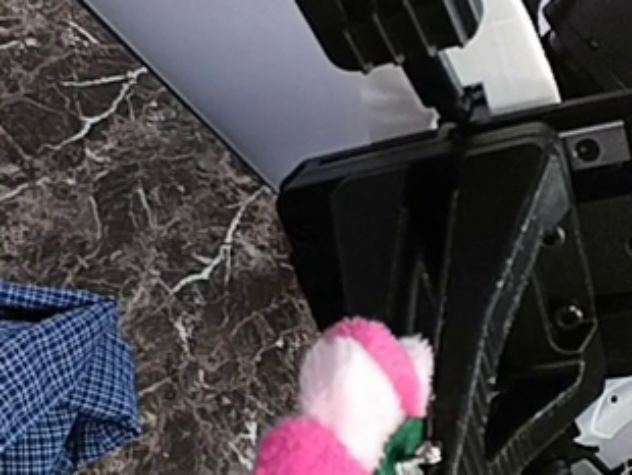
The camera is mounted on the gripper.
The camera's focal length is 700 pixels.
From this vantage point, how far off is the point at column 23, row 335? [centimetres] Just the number.
31.2
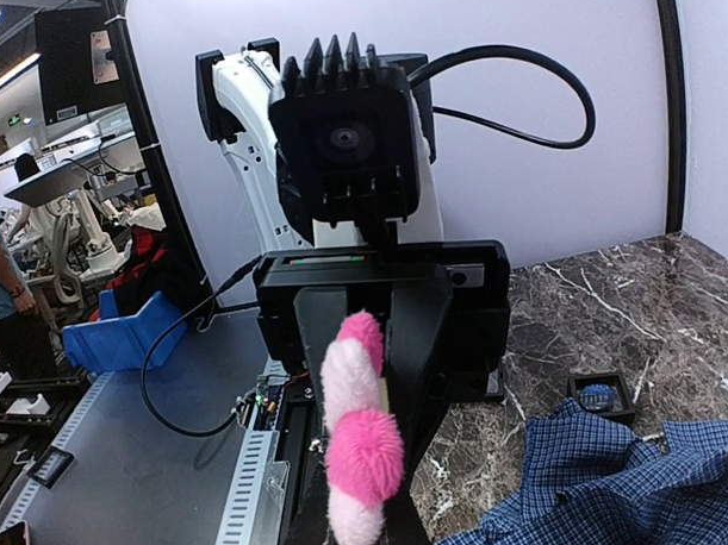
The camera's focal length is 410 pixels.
From this vantage point, how far off is the point at column 167, row 192? [centimetres] Just the number.
68.7
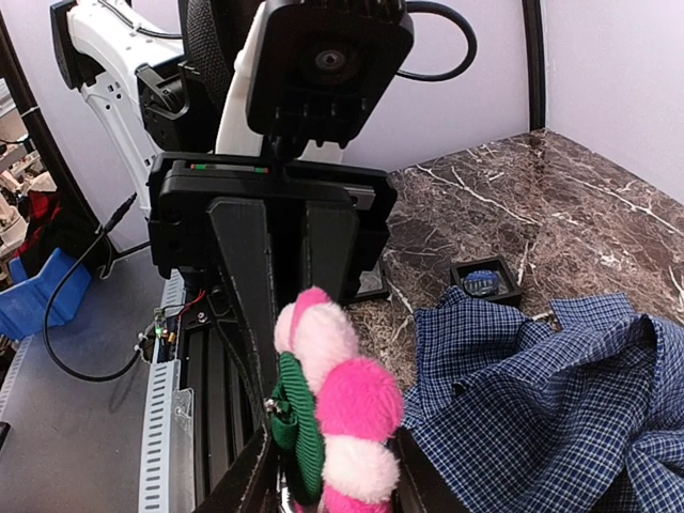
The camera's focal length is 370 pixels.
From this vantage point, how far off is the point at column 404, row 300? [centimetres] Just the number.
42.6
